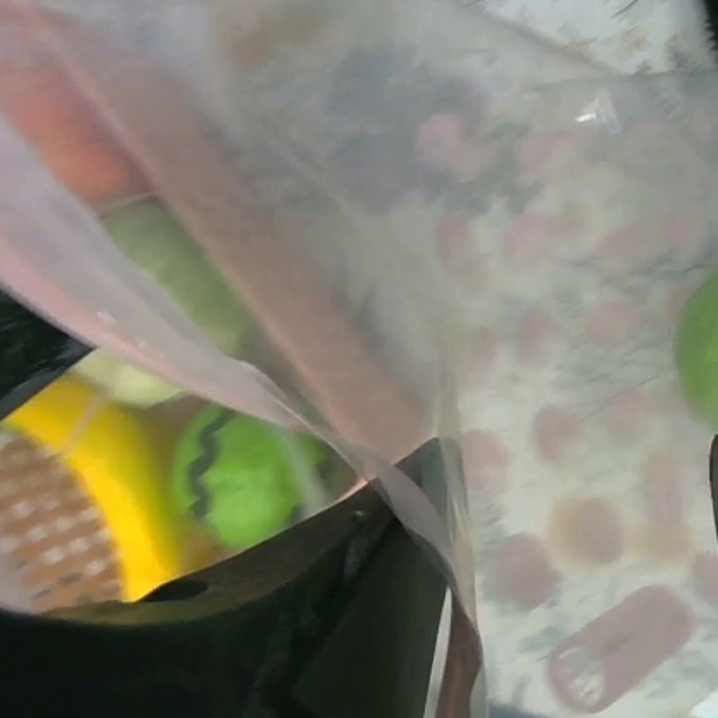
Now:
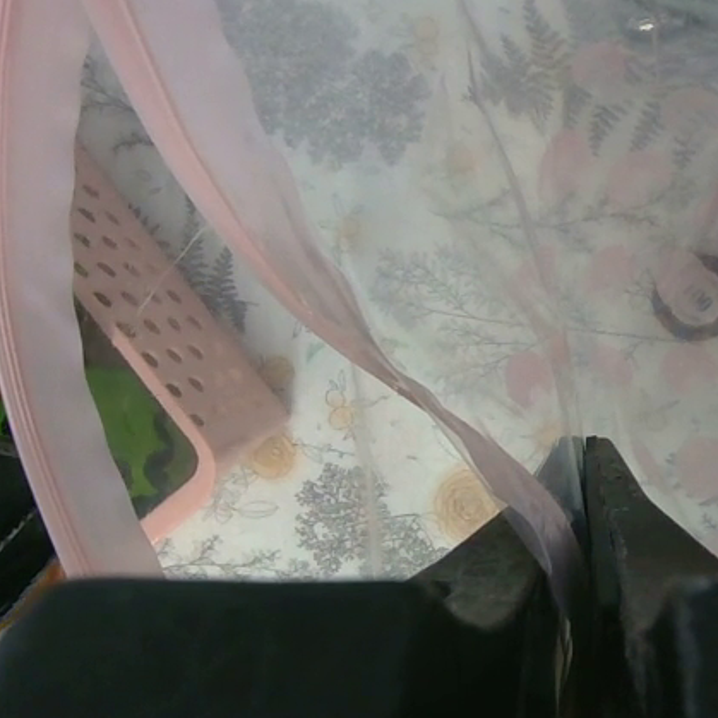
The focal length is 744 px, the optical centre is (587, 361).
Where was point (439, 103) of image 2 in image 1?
[562, 162]
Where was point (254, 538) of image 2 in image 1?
hidden
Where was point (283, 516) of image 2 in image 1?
hidden
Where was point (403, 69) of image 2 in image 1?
[530, 132]
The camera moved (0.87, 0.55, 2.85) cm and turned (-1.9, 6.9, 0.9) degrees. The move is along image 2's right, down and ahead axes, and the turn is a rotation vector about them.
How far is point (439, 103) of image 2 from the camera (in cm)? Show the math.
Same point in image 1: (562, 162)
Lens distortion: small
With the camera's turn undone = (562, 162) rotated by (1.9, -6.9, -0.9) degrees = (467, 134)
Disparity in y = 134 - 103 = 31 px
Pixels from centre = 134 - 361 = -227 px
Depth = (focal length · move down - pixels from centre · move ahead) / disparity = (744 · 0.55 - (-227) · 2.85) / 31 = (409.2 - (-646.95)) / 31 = 1056.15 / 31 = 34.1 cm
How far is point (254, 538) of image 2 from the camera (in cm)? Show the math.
Same point in image 1: hidden, so can't triangulate
Depth by eye ≈ 37.2 cm
